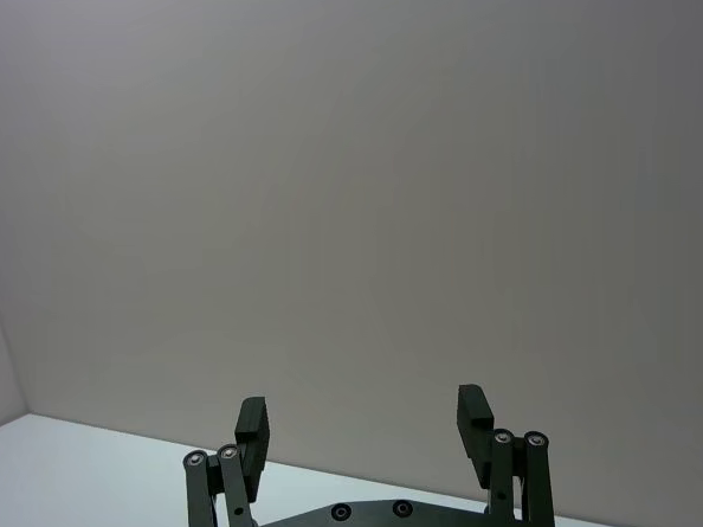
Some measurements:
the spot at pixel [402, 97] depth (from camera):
36.2cm.
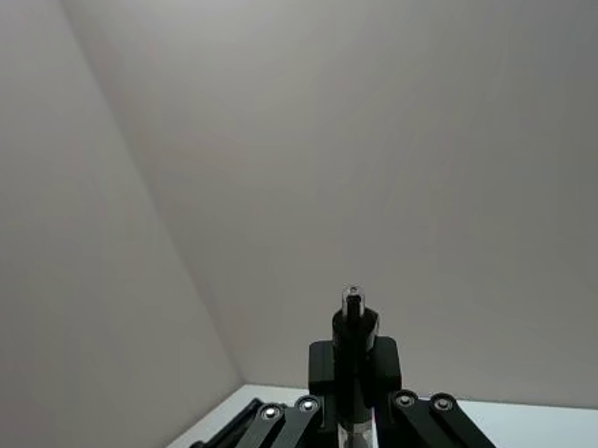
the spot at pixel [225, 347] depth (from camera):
105.2cm.
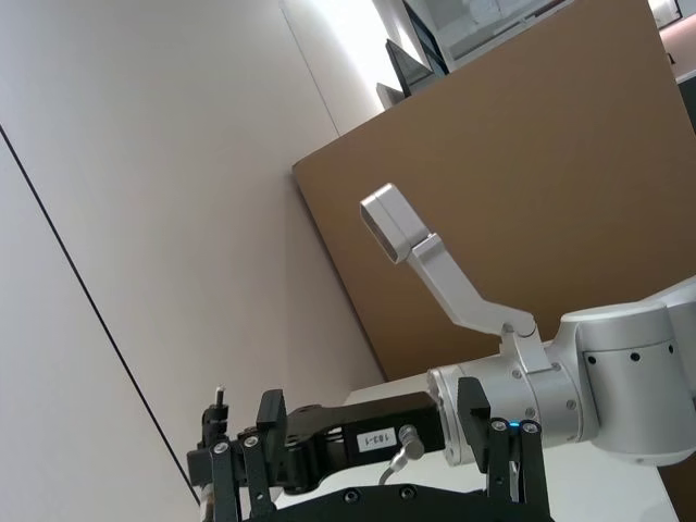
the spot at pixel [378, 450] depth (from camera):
24.1cm.
